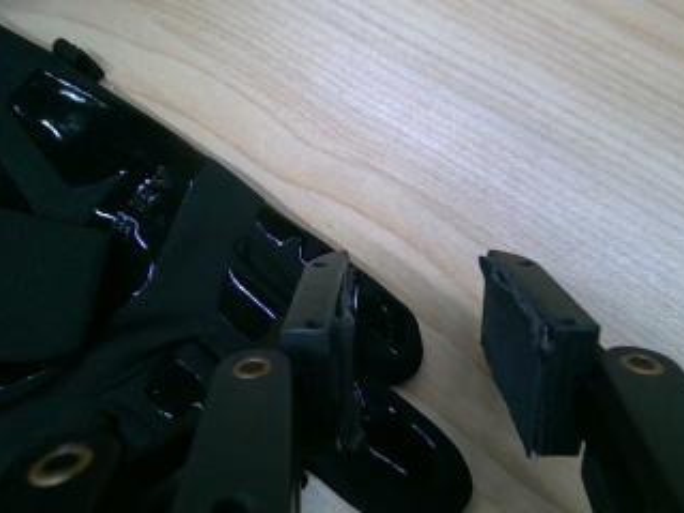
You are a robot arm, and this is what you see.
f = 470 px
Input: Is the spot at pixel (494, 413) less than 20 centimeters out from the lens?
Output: yes
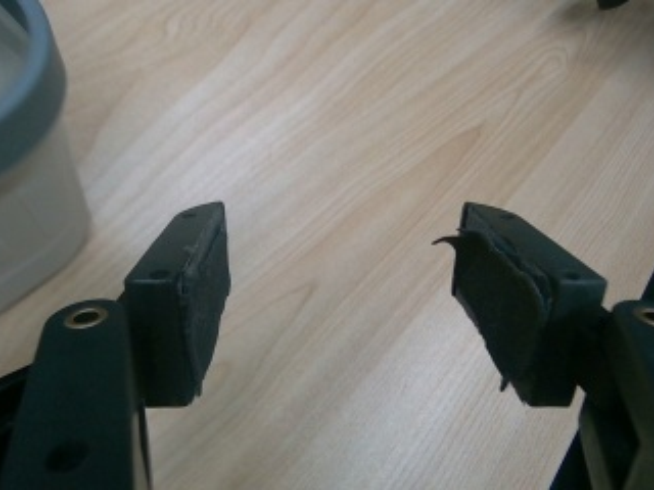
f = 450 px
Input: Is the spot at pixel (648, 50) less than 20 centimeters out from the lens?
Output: no
